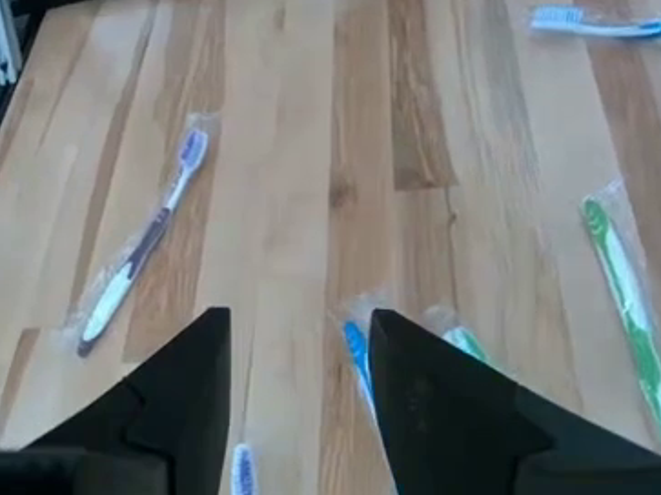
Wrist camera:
Need the farther of the point at <295, 24> and the point at <179, 257> from the camera. -> The point at <295, 24>
Tell me how much more distant the point at <2, 199> is than the point at <142, 419>. -> 40.9 centimetres
Looking at this photo, what's the depth of the point at <190, 475>? -> 6.7 centimetres
What's the depth to the point at <427, 472>? -> 8.3 centimetres
Checking: how far is the point at <137, 330> from the point at <142, 419>? -> 33.9 centimetres
